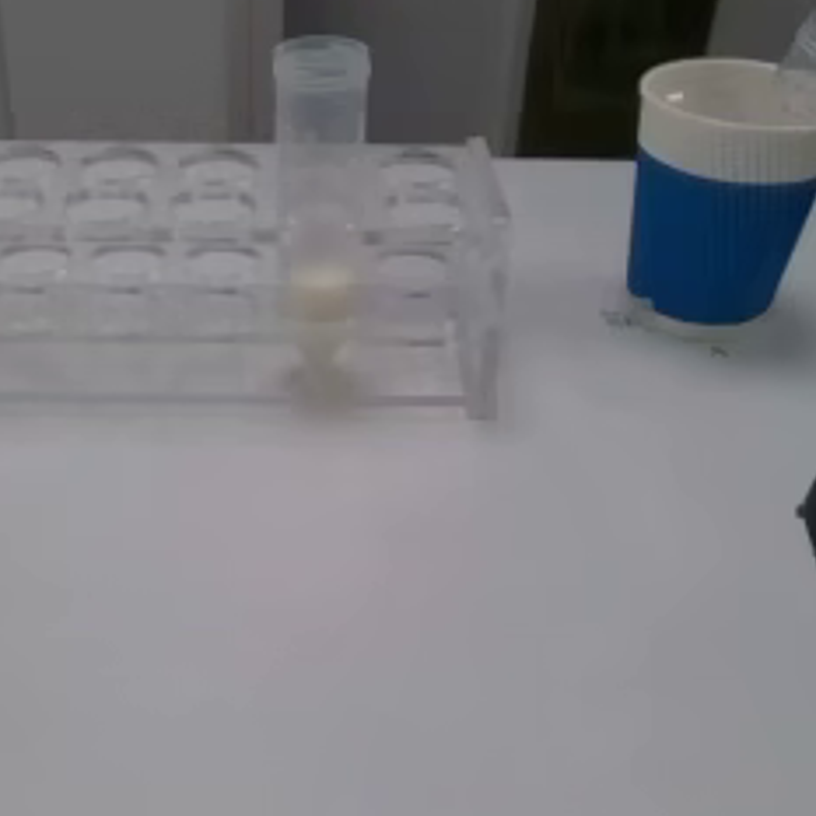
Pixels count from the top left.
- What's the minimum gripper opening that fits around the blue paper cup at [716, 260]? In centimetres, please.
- 6.3 cm
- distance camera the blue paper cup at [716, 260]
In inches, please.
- 17.0 in
